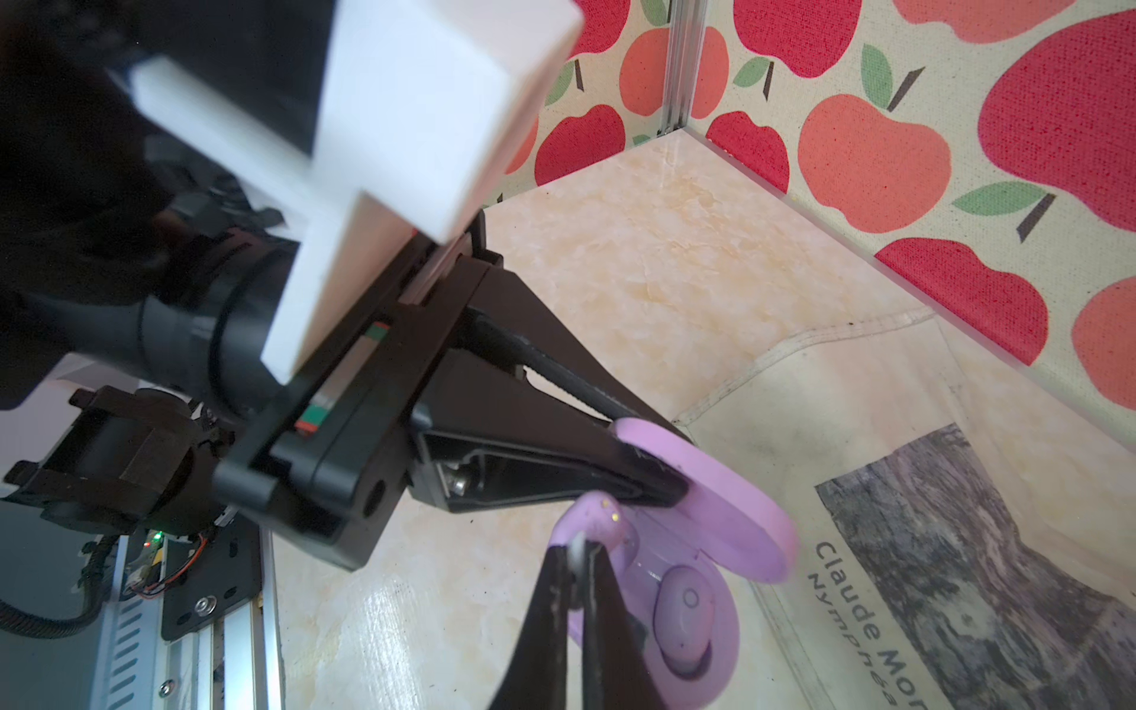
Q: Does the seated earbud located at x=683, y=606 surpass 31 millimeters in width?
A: no
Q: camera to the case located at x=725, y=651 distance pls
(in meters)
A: I'd estimate 0.105 meters.
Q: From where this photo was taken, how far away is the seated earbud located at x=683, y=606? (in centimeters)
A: Estimated at 10.6 centimeters.
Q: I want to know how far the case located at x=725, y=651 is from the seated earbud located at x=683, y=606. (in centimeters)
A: roughly 1.5 centimeters
